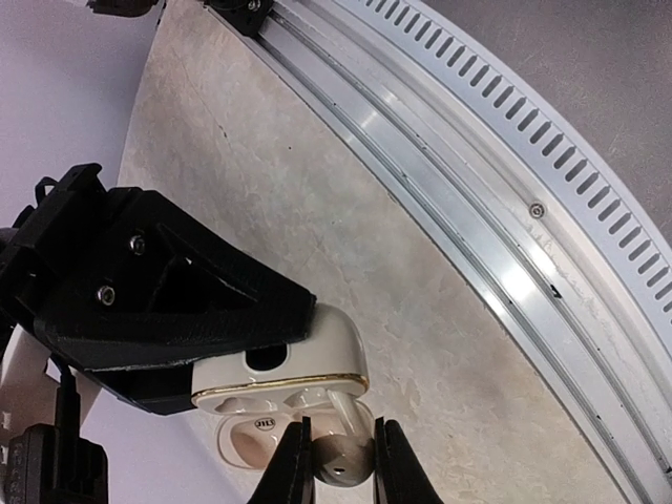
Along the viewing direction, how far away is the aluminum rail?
0.213m

